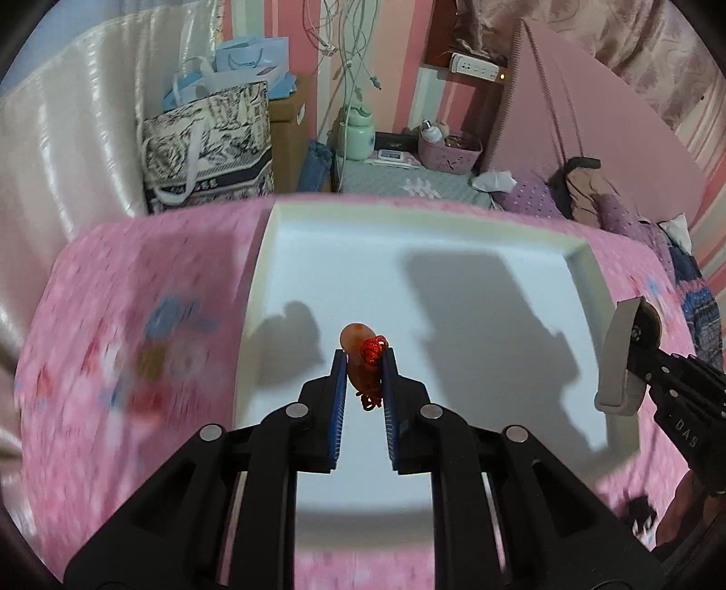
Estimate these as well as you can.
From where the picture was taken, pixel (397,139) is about 809 millimetres away.
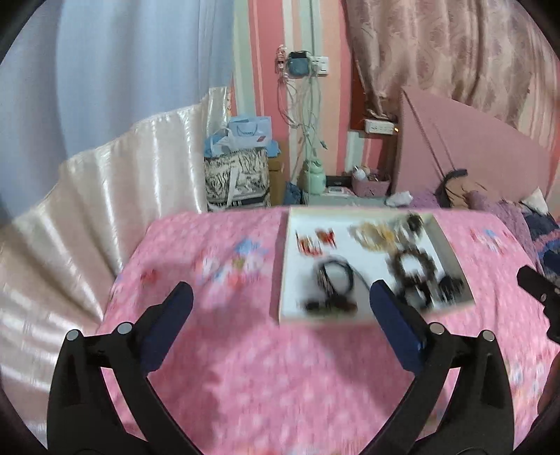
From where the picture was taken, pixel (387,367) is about 218 millimetres away.
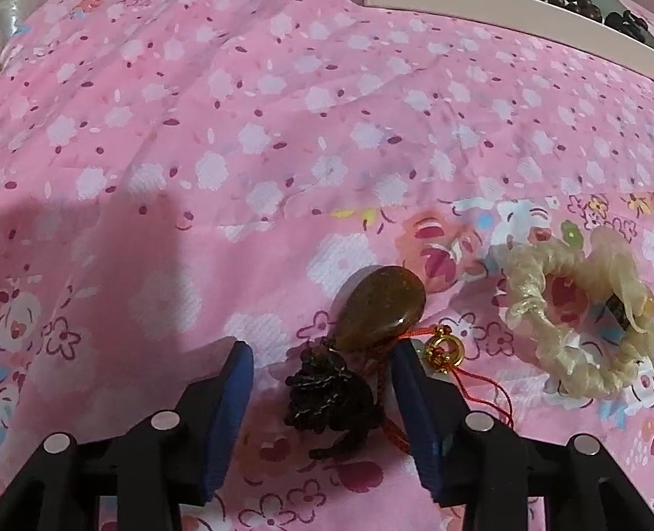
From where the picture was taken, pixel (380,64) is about 193 millimetres away.
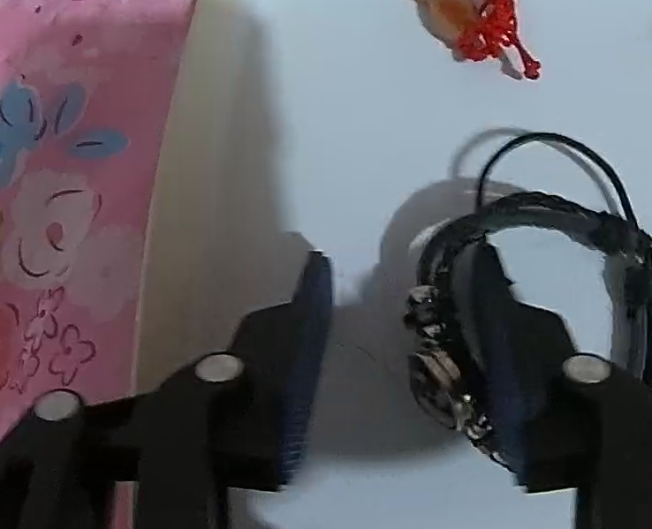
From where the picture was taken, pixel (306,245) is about 141 millimetres away.
